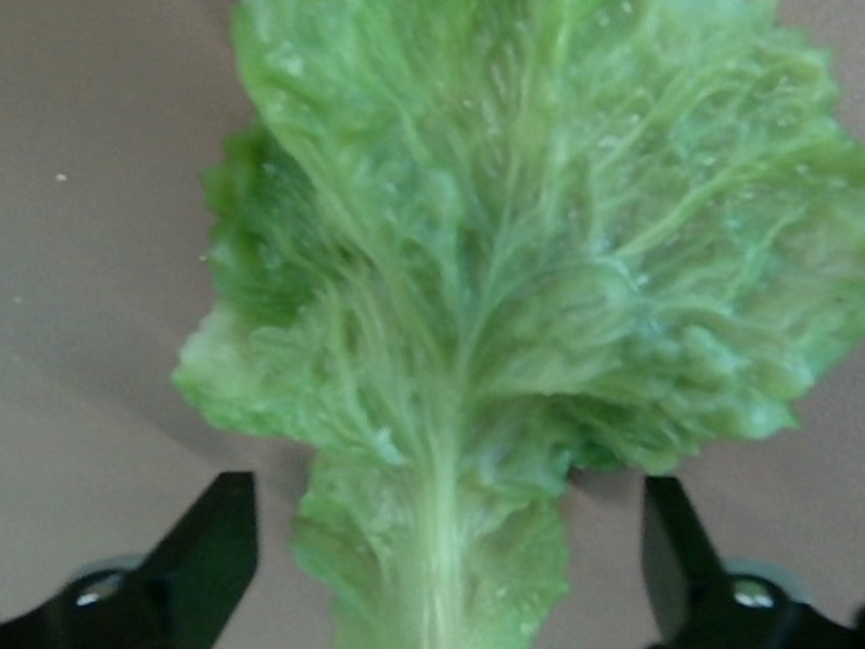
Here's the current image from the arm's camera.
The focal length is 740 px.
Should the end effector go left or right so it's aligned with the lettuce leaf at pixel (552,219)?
right

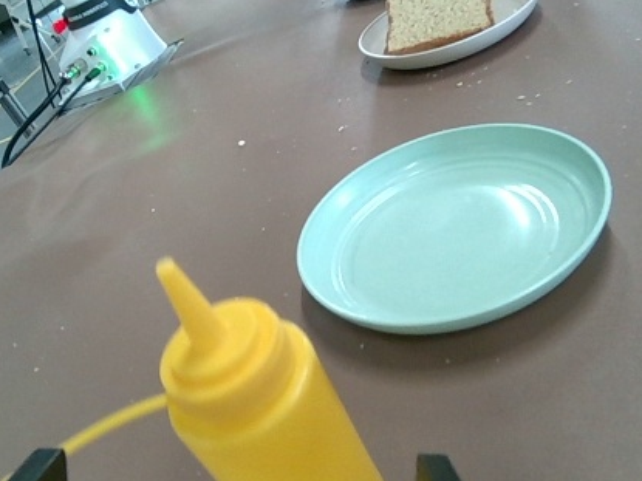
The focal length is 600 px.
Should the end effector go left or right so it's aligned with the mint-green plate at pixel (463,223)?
right

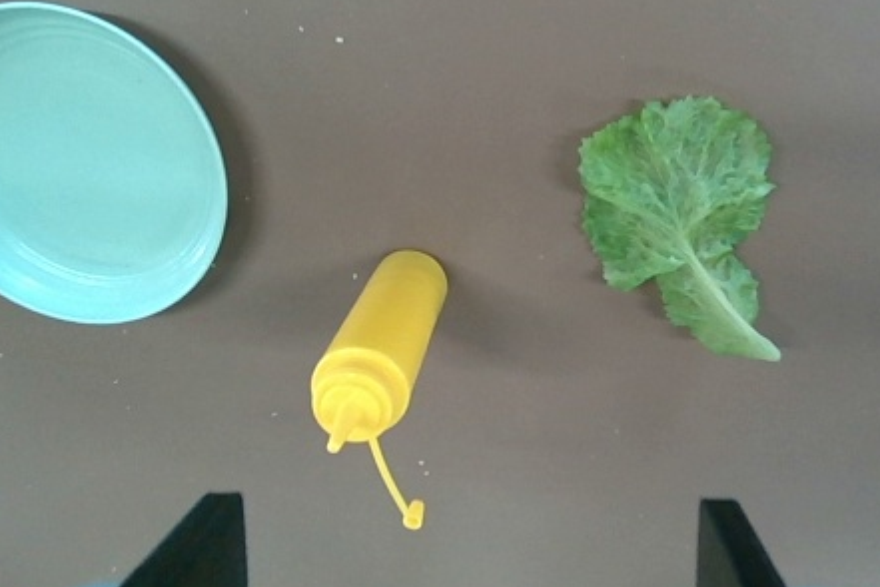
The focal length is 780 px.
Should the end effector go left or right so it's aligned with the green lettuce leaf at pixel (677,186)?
right

